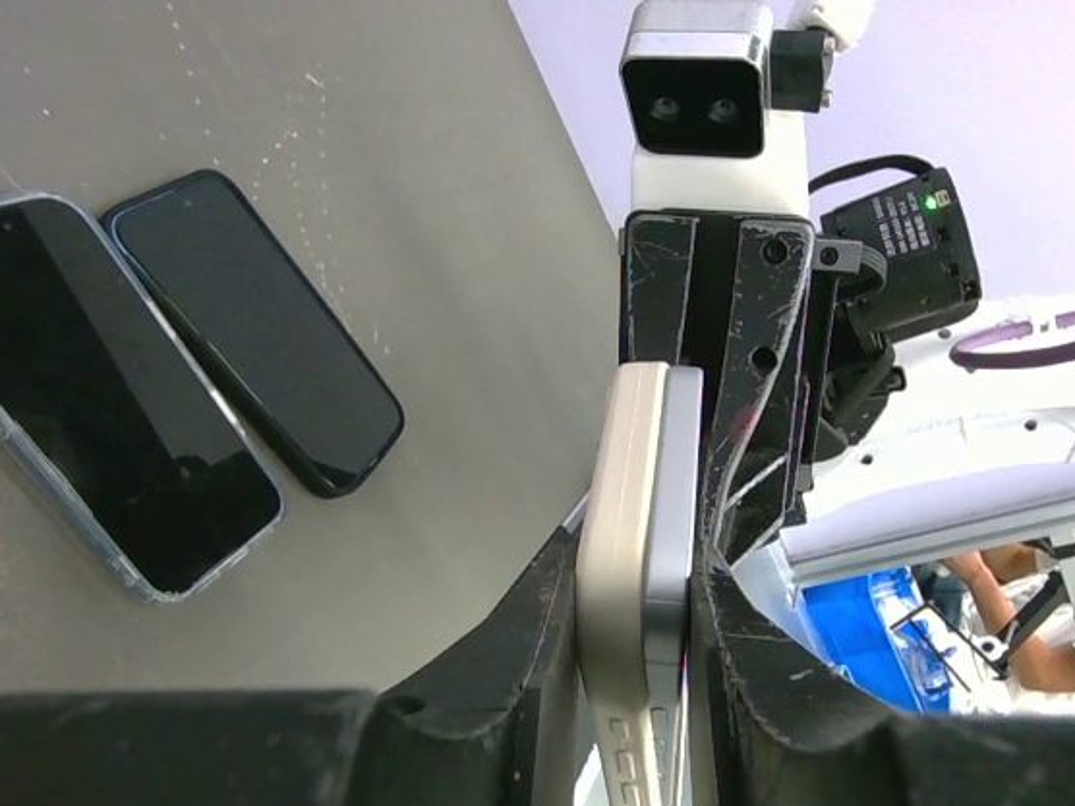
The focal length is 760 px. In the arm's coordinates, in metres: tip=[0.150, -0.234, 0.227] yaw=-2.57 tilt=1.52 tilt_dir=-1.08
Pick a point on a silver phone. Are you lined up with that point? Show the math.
Silver phone: pixel (633, 561)
Where the gripper would land if lowered straight down: (87, 725)
Offset right in the picture ≈ -0.019 m (measured in the arm's xy plane; from this camera angle, the point appears right of the landing spot)
Offset up in the picture ≈ -0.011 m (measured in the arm's xy plane; from this camera angle, the point appears above the landing spot)
Picture right, in the arm's axes = (cos(yaw), sin(yaw)) = (cos(-2.57), sin(-2.57)) = (-0.841, -0.541)
Picture up, in the arm's axes = (-sin(yaw), cos(yaw)) = (0.541, -0.841)
Move = offset right × picture right + offset up × picture up = -0.019 × (-0.841, -0.541) + (-0.011) × (0.541, -0.841) = (0.010, 0.020) m
New position = tip + move = (0.150, -0.234) + (0.010, 0.020) = (0.160, -0.214) m
Length of the move = √(0.010² + 0.020²) = 0.022 m
Lined up (within 0.02 m)? 0.022 ≥ 0.02, so no
